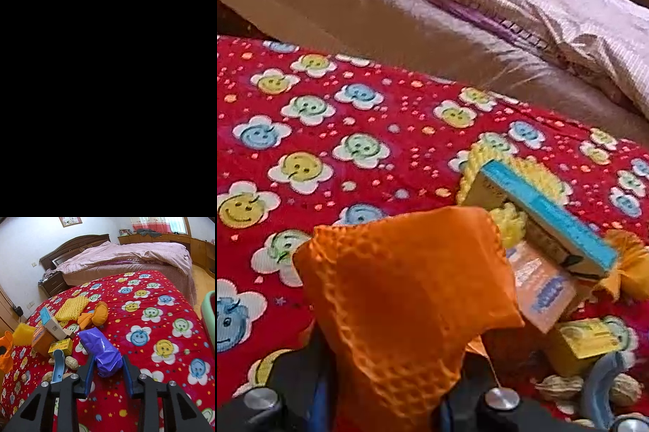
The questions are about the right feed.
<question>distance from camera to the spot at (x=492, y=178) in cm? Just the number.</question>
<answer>22.9</answer>
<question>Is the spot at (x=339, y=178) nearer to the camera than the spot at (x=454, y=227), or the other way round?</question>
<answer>spot at (x=454, y=227)</answer>
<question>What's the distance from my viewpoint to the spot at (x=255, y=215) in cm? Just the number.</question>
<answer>23.0</answer>
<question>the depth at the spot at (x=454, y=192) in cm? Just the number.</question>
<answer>30.5</answer>
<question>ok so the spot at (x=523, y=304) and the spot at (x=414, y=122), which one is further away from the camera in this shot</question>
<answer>spot at (x=414, y=122)</answer>
